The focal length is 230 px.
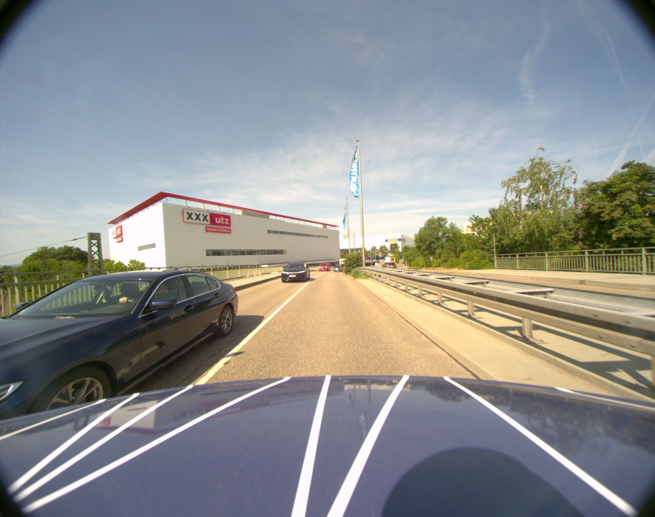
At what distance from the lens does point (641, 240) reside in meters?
11.1

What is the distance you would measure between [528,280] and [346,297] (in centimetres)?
1041

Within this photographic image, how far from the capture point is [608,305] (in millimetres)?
6418

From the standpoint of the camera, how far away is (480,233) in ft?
74.9

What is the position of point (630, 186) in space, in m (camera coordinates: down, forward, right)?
(-3.60, 11.11, 14.57)

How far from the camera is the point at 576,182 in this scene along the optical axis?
14685 mm

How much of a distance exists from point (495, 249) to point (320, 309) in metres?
18.5

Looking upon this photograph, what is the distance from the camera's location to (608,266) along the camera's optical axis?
12.1 m

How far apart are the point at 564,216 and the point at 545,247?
2544 millimetres

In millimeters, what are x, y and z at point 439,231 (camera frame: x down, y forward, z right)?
(-4164, 31895, 15404)

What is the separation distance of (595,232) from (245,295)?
19141 millimetres

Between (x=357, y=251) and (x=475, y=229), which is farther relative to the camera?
(x=357, y=251)

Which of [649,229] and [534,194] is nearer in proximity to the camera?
[649,229]

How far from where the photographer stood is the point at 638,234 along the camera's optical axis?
10656 millimetres

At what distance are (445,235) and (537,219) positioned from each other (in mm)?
17599

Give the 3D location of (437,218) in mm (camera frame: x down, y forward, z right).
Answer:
(-6174, 33151, 15627)

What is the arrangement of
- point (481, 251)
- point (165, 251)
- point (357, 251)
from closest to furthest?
point (481, 251), point (357, 251), point (165, 251)

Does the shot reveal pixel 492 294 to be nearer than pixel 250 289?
Yes

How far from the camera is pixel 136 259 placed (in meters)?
68.7

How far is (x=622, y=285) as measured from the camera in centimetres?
859

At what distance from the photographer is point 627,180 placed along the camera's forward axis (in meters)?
11.1

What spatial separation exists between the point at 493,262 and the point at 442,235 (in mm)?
11521

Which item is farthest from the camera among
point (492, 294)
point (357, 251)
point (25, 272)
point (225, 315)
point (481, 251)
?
point (25, 272)
